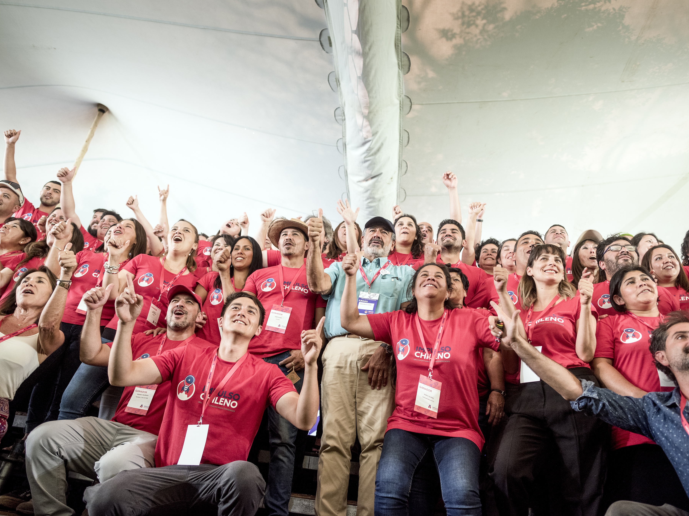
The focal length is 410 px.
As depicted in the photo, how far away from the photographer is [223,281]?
3169 mm

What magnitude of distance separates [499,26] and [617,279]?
236 cm

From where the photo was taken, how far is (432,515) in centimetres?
193

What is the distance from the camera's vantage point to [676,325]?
1.88 meters

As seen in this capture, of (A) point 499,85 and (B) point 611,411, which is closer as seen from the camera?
(B) point 611,411

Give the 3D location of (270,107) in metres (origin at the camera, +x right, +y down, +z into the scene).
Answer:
(-0.85, -1.75, 4.83)

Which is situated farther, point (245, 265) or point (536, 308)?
point (245, 265)

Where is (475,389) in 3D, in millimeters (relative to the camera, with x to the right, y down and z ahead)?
(685, 685, 2124)

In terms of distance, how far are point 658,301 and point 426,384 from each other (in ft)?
5.50

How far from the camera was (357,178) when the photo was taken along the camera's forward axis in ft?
14.9

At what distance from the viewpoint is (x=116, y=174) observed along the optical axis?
21.9 feet

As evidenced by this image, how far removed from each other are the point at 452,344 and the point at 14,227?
395 centimetres

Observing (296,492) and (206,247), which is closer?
(296,492)

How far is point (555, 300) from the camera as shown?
2427 millimetres

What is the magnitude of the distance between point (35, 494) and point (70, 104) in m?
5.44

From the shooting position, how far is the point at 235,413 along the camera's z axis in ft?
6.78

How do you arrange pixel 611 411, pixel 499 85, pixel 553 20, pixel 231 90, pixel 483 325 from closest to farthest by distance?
pixel 611 411 → pixel 483 325 → pixel 553 20 → pixel 499 85 → pixel 231 90

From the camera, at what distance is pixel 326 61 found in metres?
4.14

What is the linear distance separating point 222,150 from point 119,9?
1958 millimetres

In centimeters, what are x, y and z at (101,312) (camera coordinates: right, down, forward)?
(-128, 29, 222)

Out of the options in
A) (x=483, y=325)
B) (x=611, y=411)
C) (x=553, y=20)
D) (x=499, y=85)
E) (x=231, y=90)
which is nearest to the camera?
(x=611, y=411)

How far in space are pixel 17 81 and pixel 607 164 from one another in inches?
286

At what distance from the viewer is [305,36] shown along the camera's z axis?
154 inches
